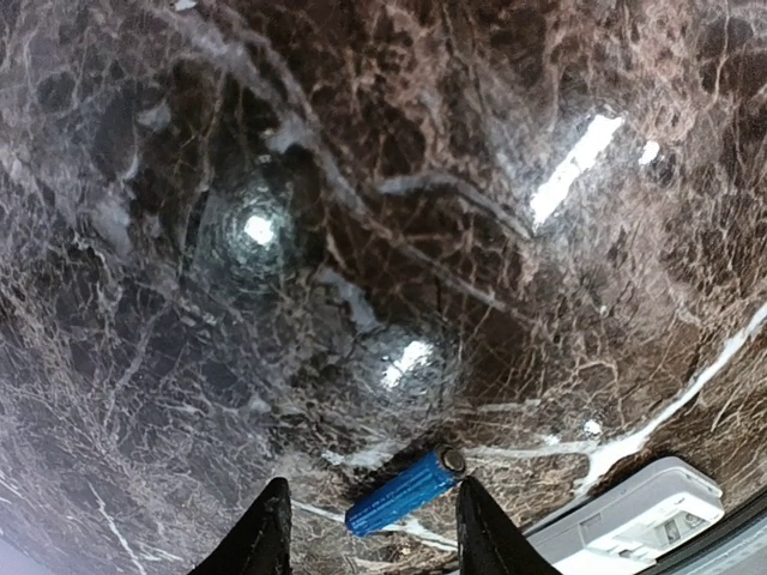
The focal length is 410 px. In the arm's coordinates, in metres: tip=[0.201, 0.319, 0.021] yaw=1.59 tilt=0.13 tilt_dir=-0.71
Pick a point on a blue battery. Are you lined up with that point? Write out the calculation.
Blue battery: pixel (440, 470)
Going straight down, the gripper lands at: (376, 469)
Gap right in the picture ≈ 0.016 m
Gap up in the picture ≈ 0.009 m
Picture right, in the arm's axes = (cos(yaw), sin(yaw)) = (cos(1.59), sin(1.59)) = (-0.019, 1.000)
Picture up, in the arm's axes = (-sin(yaw), cos(yaw)) = (-1.000, -0.019)
Move = gap right × picture right + gap up × picture up = 0.016 × (-0.019, 1.000) + 0.009 × (-1.000, -0.019) = (-0.009, 0.016) m
Target = tip + move = (0.201, 0.319) + (-0.009, 0.016) = (0.192, 0.335) m
Distance to move = √((-0.009)² + 0.016²) = 0.018 m
Lined up (within 0.02 m)? 0.018 < 0.02, so yes
